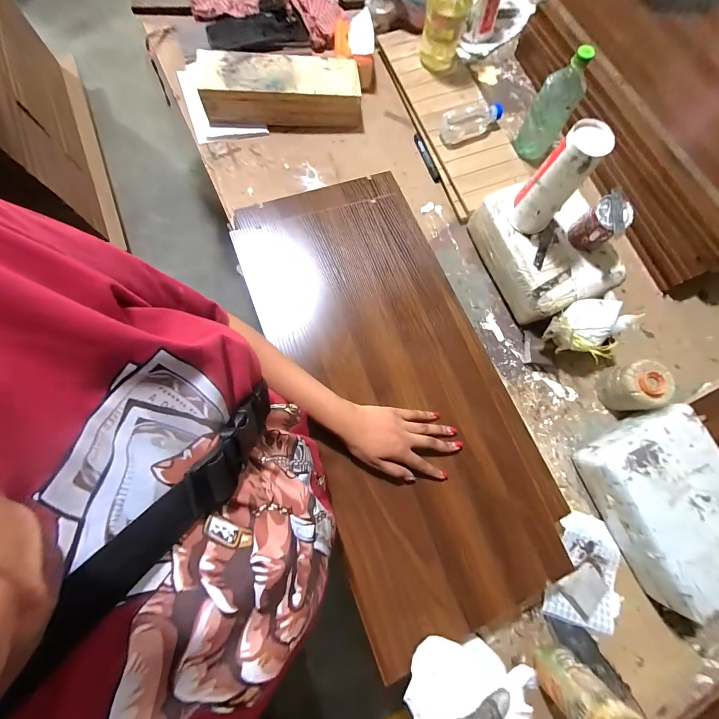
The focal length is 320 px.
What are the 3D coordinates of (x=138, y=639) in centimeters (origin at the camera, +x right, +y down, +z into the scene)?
(-11.0, 14.0, 15.8)

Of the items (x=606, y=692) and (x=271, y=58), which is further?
(x=271, y=58)

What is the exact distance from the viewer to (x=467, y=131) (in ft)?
2.427

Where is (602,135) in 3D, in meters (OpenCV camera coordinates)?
(0.359, -0.331, 0.470)

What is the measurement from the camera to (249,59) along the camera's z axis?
692 mm

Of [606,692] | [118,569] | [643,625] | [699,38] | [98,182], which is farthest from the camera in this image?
[98,182]

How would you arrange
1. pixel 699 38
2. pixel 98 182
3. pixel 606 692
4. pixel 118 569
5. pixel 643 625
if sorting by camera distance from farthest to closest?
pixel 98 182 → pixel 699 38 → pixel 643 625 → pixel 606 692 → pixel 118 569

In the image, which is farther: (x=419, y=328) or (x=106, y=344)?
(x=419, y=328)

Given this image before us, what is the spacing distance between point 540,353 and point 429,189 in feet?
1.483

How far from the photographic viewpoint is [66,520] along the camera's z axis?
152 mm

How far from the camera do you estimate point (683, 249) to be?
2.239ft

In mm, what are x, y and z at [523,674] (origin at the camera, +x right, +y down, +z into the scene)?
(213, 408, 412)

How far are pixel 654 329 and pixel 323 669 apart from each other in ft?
5.351

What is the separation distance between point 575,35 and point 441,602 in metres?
1.230

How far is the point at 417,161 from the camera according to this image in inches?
30.40

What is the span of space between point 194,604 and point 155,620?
0.77 inches

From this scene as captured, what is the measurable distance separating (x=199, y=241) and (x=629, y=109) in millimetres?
1643

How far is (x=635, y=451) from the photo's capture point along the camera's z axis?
54.3 centimetres

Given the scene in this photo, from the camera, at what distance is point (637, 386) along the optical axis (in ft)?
1.919

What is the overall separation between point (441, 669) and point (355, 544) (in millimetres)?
178

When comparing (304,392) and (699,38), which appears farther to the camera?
(699,38)

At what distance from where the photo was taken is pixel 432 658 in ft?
1.340

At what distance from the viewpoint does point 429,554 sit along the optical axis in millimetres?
475
